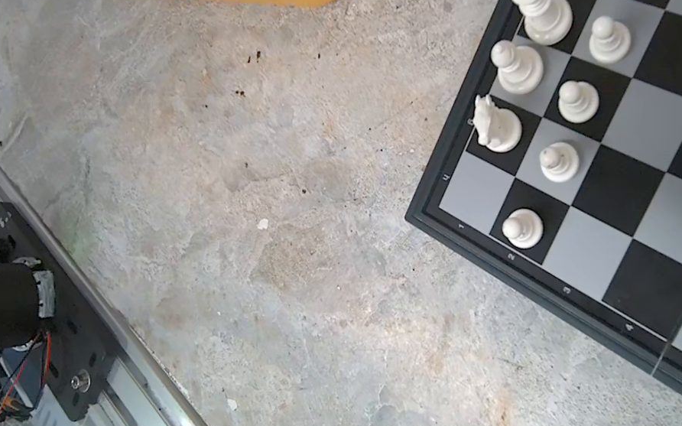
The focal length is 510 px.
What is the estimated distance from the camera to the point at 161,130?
401 mm

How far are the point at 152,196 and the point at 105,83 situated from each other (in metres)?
0.109

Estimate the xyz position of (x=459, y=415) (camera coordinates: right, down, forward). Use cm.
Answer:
(6.2, 9.7, 26.1)

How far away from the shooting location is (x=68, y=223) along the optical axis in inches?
18.32

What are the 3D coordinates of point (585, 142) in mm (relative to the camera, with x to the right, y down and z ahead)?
(105, -28, 208)

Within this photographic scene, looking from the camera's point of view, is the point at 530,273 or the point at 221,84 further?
the point at 221,84

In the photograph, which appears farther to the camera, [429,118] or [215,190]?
[215,190]

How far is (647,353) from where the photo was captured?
191mm

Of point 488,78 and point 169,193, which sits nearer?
point 488,78

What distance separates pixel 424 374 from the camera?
27.2 cm

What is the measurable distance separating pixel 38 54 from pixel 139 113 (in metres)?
0.161

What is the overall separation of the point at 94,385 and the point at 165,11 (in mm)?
267

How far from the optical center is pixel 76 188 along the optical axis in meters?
0.461

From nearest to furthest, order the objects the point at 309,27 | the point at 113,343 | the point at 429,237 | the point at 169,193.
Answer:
1. the point at 429,237
2. the point at 309,27
3. the point at 169,193
4. the point at 113,343

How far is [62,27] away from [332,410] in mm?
394

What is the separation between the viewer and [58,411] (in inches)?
17.87

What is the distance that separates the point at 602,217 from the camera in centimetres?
20.3

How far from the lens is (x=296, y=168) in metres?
0.326

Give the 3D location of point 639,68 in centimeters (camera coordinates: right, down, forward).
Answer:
(12.3, -5.5, 19.5)

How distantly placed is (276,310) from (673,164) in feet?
0.772

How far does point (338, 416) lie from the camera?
0.304 metres

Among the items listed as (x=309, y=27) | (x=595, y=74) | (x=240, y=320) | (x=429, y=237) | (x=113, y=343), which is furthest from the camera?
(x=113, y=343)

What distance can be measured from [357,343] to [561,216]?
137 mm
